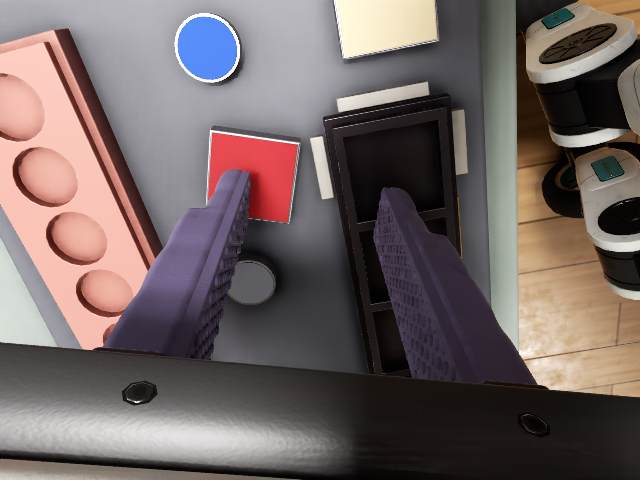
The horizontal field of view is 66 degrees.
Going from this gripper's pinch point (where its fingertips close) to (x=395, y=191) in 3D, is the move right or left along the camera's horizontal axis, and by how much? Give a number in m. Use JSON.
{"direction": "right", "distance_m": 0.033}

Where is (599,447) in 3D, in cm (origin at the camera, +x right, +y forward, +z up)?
(4.1, 7.2, -3.0)

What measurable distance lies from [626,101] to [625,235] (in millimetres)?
229

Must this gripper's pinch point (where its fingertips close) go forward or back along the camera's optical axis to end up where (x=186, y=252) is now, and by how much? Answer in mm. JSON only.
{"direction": "back", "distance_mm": 77}

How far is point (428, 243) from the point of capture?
0.156 meters

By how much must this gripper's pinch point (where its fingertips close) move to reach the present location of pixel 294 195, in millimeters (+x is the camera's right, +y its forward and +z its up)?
(-10, 27, 7)

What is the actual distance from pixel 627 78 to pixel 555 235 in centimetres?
75.4

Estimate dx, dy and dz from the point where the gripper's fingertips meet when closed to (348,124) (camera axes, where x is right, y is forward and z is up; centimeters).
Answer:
(1.5, 0.3, 3.5)

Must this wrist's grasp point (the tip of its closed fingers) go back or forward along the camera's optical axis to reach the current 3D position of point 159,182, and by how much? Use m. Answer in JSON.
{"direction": "forward", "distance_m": 0.023}

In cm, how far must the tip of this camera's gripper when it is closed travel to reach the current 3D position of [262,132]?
4.3

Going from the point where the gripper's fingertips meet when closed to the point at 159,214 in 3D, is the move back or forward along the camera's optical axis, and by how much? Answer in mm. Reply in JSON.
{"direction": "forward", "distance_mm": 30}

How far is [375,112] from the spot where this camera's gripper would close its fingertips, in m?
0.049

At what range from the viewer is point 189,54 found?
198 mm

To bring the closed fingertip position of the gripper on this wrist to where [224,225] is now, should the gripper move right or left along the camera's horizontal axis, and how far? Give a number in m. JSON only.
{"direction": "left", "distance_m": 0.027}

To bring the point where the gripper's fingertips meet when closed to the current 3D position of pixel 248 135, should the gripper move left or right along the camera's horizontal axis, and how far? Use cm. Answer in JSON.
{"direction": "left", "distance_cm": 2.9}

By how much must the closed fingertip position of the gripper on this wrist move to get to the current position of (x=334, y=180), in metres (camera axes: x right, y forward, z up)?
(0.009, 0.018, 0.013)

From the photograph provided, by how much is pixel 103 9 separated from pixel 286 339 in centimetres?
17.9

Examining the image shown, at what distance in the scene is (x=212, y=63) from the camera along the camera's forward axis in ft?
0.655

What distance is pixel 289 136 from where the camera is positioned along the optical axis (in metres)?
0.221

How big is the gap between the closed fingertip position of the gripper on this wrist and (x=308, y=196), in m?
0.028
